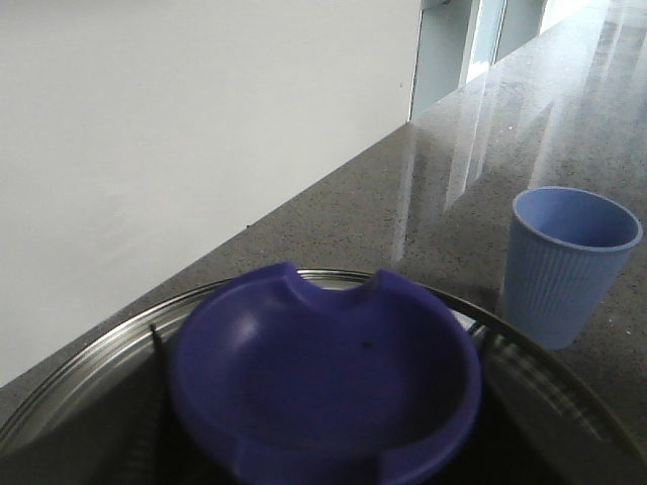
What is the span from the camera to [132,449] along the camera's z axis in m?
0.086

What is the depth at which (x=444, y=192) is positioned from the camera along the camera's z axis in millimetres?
589

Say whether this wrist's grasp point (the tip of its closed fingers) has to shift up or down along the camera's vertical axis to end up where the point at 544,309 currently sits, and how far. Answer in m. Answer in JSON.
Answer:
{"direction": "down", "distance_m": 0.030}

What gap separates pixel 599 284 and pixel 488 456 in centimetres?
28.5

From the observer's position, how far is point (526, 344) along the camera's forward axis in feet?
0.570

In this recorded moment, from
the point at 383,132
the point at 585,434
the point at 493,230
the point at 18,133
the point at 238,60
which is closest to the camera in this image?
the point at 585,434

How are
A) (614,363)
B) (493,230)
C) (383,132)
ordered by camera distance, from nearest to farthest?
1. (614,363)
2. (493,230)
3. (383,132)

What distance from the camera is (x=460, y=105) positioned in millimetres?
821

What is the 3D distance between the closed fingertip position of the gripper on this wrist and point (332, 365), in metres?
0.005

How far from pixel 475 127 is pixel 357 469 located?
723mm

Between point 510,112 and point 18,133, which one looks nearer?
point 18,133

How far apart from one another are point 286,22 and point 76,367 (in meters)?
0.381

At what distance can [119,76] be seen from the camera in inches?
13.47

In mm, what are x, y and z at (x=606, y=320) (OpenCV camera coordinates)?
(231, 81, 413)

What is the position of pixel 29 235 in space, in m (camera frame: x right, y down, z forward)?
(-0.192, 0.009, 0.329)

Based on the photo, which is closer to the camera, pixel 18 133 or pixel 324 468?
pixel 324 468

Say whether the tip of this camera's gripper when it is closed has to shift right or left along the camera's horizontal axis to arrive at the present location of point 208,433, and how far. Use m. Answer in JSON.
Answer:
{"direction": "left", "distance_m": 0.020}

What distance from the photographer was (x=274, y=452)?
0.084 meters

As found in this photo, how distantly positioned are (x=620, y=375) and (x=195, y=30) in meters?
0.405

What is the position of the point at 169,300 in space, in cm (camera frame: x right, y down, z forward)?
(-5.8, 2.9, 18.8)

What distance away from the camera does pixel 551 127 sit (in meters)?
0.750

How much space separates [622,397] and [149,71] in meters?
0.406

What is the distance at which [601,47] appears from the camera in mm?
1126

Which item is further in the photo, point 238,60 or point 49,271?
point 238,60

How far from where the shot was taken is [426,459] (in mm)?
85

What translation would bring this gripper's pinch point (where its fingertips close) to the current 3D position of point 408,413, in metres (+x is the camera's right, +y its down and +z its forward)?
(0.018, 0.007, -0.012)
